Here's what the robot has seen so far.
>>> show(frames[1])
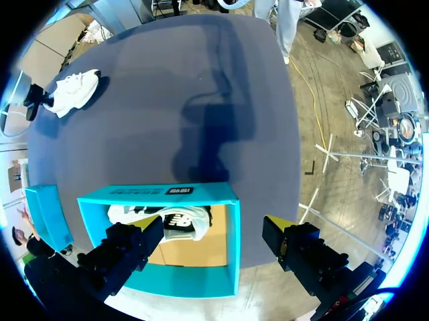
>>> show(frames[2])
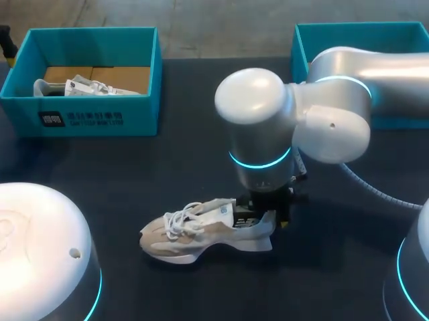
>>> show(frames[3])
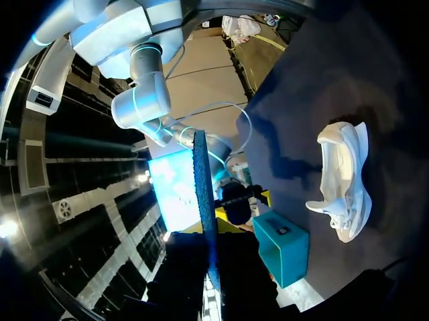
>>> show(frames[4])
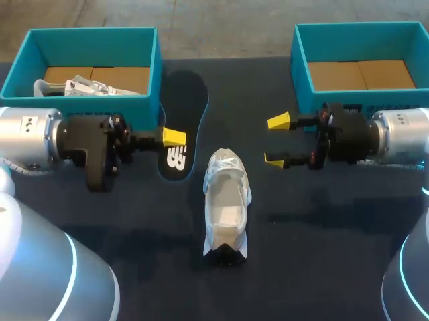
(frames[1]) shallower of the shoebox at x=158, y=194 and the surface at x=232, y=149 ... the shoebox at x=158, y=194
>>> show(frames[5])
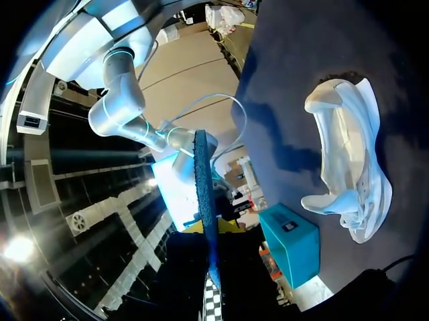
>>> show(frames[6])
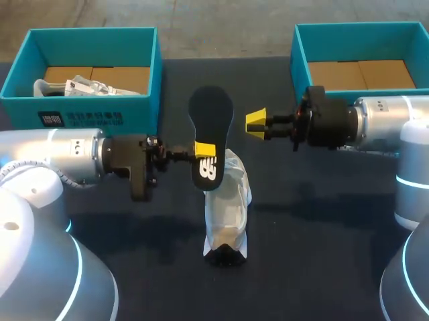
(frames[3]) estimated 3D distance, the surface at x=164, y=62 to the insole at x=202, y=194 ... 65 cm
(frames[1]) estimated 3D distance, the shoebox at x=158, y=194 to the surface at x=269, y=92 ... 40 cm
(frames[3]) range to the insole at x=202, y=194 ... 7 cm
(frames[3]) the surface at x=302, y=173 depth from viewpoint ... 43 cm
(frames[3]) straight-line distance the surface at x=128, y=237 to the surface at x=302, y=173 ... 620 cm
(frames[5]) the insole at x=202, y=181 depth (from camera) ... 7 cm
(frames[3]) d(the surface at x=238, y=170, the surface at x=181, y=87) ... 163 cm
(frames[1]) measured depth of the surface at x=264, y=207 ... 38 cm
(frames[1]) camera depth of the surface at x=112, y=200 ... 22 cm
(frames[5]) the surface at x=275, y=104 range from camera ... 39 cm
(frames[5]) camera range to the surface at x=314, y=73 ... 18 cm
